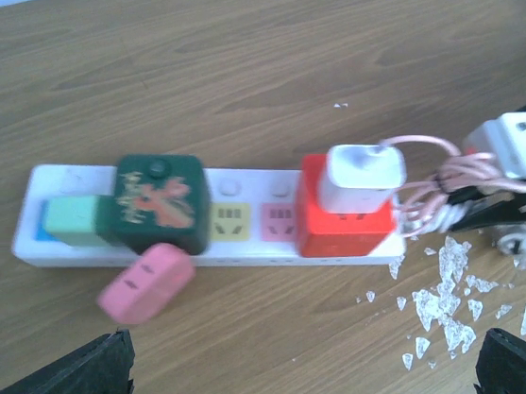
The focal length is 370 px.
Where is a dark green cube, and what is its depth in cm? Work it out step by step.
Position in the image: (161, 192)
Endpoints: (159, 241), (161, 155)
Apparent size = √((161 - 159)² + (241 - 155)²) = 86 px
Physical size ≈ 5.6 cm
Distance from the camera = focal length × physical size / apparent size = 370 × 5.6 / 86 = 24.1 cm
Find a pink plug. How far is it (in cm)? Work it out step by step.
Position in the image: (145, 286)
Endpoints: (113, 318), (182, 250)
Apparent size = √((182 - 113)² + (318 - 250)²) = 97 px
Physical size ≈ 5.7 cm
Distance from the camera = focal length × physical size / apparent size = 370 × 5.7 / 97 = 21.7 cm
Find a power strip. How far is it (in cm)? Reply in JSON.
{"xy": [252, 199], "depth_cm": 29.7}
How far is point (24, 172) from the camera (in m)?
0.32
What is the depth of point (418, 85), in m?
0.42
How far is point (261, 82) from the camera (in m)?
0.39
